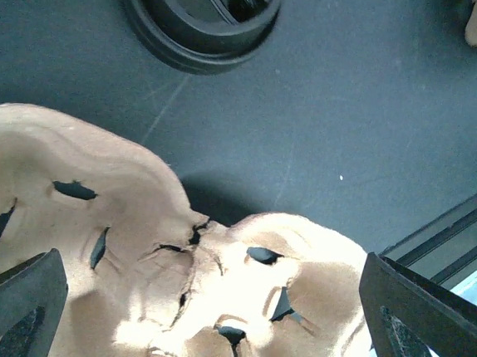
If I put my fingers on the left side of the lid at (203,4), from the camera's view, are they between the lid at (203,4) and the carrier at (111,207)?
yes
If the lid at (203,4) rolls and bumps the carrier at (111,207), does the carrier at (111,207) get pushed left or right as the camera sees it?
left
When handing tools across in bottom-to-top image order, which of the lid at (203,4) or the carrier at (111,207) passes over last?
the lid
